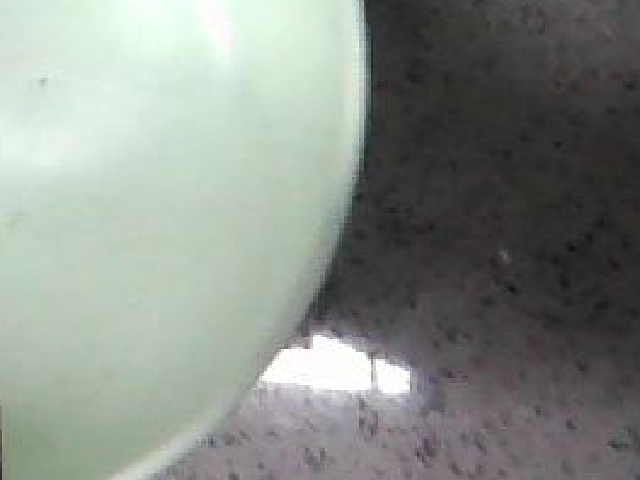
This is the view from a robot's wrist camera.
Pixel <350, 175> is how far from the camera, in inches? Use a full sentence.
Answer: Along the camera's viewing axis, pixel <350, 175> is 6.6 inches out.
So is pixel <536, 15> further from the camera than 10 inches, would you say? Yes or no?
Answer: no
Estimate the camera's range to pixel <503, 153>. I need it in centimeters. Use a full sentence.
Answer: Measured from the camera, pixel <503, 153> is 22.0 centimeters away.
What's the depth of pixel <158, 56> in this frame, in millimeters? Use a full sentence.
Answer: The estimated depth of pixel <158, 56> from the camera is 223 millimeters.
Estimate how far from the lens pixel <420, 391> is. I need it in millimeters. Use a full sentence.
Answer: The camera sees pixel <420, 391> at a depth of 226 millimeters.
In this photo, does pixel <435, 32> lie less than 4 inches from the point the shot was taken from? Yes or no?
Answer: no
